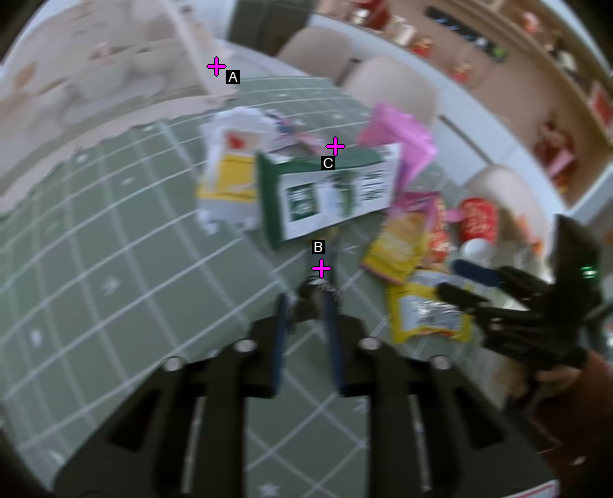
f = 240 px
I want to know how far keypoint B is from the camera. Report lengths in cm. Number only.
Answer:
19.9
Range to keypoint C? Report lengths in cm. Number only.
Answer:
31.5
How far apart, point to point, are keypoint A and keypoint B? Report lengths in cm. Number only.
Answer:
44.0
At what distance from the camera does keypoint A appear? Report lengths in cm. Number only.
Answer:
34.3
